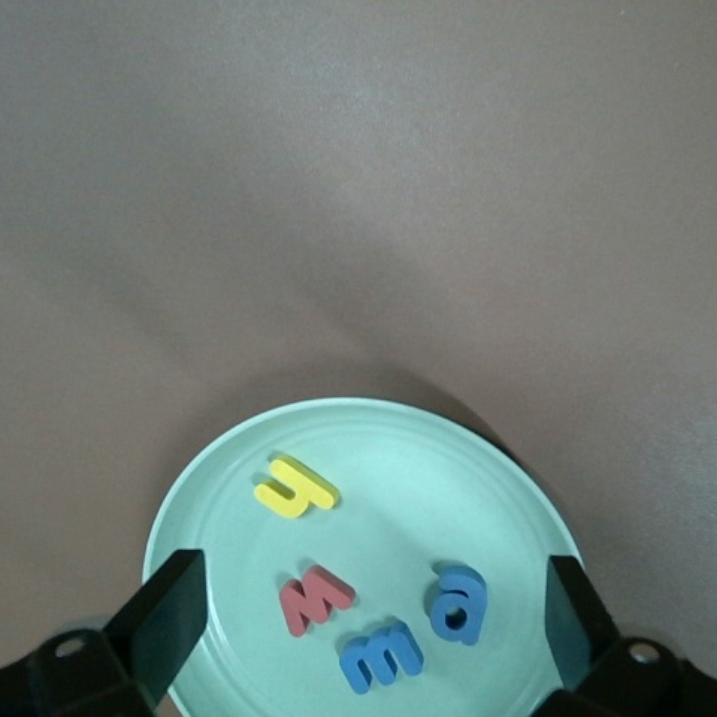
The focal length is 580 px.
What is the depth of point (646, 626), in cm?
26.3
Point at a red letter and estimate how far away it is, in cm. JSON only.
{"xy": [315, 596], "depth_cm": 26.9}
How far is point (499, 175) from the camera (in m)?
0.24
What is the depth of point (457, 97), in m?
0.24
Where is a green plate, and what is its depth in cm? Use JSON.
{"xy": [424, 465], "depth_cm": 25.9}
